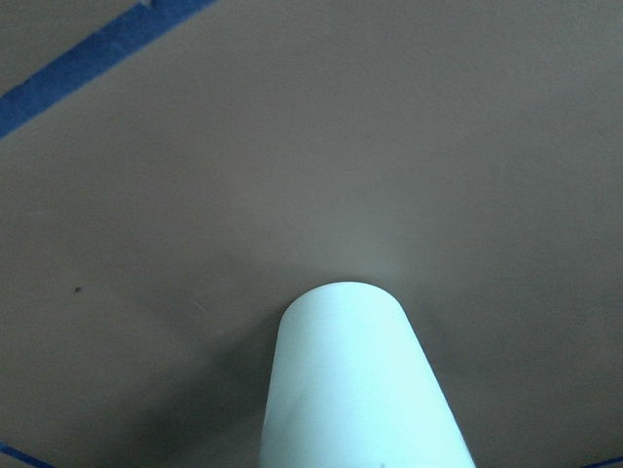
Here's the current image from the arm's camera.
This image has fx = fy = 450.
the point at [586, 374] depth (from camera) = 254mm
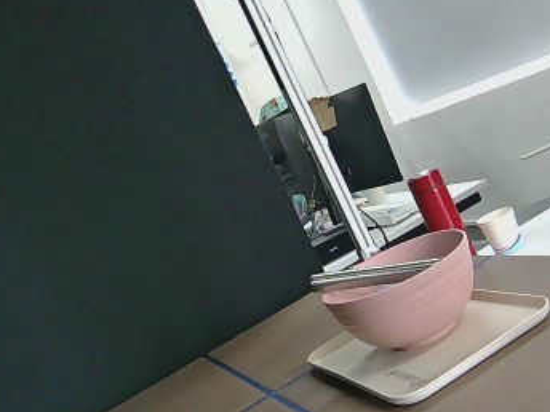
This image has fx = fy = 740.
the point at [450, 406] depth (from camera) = 715mm
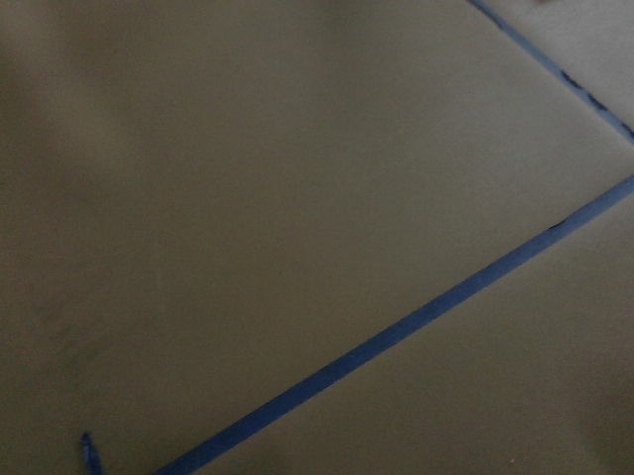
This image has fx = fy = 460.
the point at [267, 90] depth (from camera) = 341mm
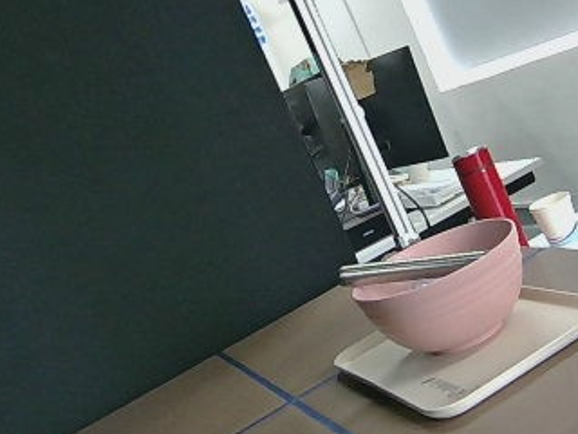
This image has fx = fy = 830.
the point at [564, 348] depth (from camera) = 790mm
